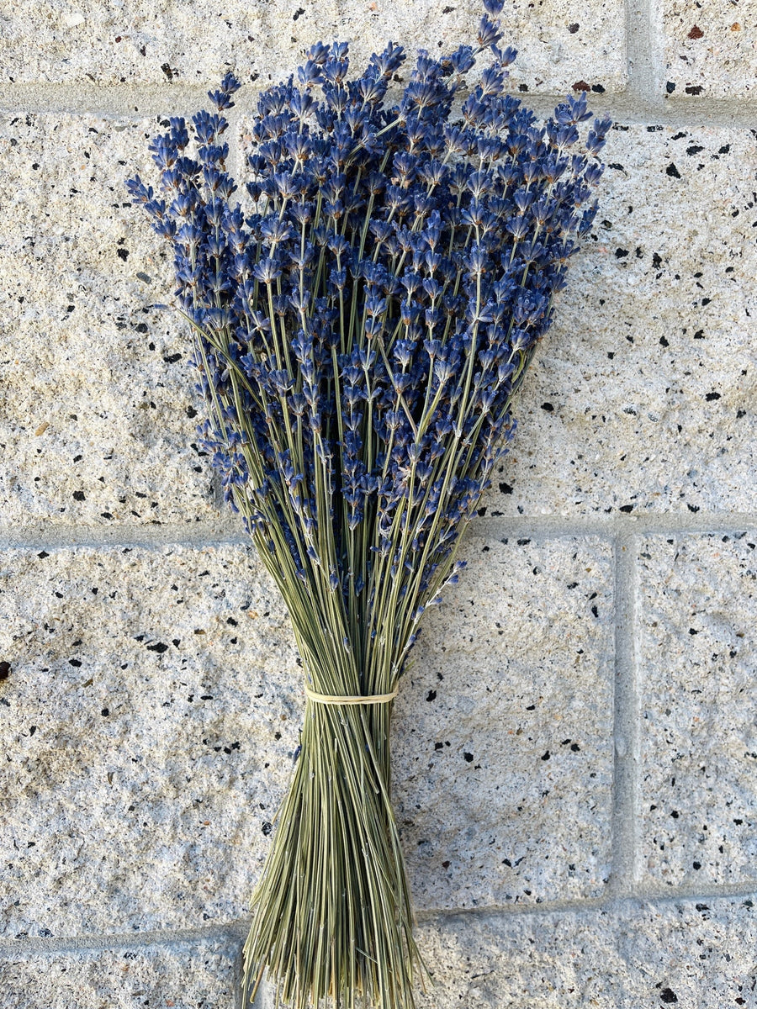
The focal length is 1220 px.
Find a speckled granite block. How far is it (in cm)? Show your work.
Location: (510, 728)
Edge pixels: (486, 904), (535, 544)
Apparent size = √((535 − 486)² + (904 − 544)²) = 363 px
True size ≈ 16.9 cm
Depth = focal length × true size / apparent size = 1220 × 16.9 / 363 = 56.8 cm
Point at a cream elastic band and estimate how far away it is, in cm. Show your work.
Location: (349, 699)
Edge pixels: (304, 695), (394, 698)
Apparent size = √((394 − 304)² + (698 − 695)²) = 90 px
True size ≈ 3.7 cm
Depth = focal length × true size / apparent size = 1220 × 3.7 / 90 = 50.2 cm
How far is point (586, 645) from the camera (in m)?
0.569
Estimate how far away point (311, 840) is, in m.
0.507
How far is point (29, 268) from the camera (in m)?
0.552
